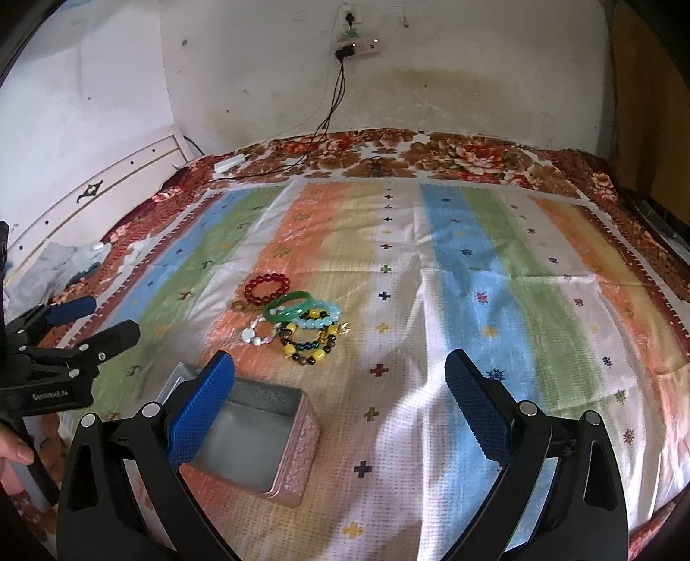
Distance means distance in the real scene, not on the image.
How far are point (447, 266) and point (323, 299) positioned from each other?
0.196 meters

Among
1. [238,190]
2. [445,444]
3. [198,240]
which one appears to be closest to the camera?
[445,444]

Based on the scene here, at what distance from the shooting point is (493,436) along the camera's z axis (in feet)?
0.212

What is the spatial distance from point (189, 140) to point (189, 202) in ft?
2.010

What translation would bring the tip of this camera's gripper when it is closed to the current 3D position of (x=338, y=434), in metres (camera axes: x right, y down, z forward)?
(-0.007, 0.106, 0.092)

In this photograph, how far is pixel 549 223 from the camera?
0.487 meters

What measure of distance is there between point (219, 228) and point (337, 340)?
0.444m

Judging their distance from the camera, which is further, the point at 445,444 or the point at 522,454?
the point at 445,444

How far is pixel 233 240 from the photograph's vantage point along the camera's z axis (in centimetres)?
53.2

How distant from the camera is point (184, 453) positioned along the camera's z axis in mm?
59

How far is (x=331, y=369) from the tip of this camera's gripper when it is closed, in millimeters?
166

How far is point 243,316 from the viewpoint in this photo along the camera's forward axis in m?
0.360

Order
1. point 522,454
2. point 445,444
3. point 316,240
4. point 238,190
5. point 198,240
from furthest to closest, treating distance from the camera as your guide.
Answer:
point 238,190
point 198,240
point 316,240
point 445,444
point 522,454

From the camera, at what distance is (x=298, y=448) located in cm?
16.7

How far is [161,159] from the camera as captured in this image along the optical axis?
0.946 metres

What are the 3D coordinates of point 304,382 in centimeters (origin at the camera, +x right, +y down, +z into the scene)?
(-4.3, 10.8, 27.1)

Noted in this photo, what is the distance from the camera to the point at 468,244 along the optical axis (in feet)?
1.434

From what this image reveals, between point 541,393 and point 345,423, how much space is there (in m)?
0.217

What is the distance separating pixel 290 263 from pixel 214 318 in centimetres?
16.0

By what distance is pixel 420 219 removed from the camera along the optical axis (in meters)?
0.516

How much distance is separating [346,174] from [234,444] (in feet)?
2.482

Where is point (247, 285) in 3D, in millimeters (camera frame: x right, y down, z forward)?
(-156, 4, 407)

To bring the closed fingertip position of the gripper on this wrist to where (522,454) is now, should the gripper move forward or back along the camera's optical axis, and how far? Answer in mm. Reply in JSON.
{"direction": "back", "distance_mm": 83}

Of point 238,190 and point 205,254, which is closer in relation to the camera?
point 205,254

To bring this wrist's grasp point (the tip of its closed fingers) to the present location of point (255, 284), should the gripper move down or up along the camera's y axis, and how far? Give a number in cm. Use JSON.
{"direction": "up", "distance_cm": 3.4}

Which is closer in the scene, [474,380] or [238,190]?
[474,380]

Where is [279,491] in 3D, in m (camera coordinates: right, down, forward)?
(-0.042, 0.137, 0.131)
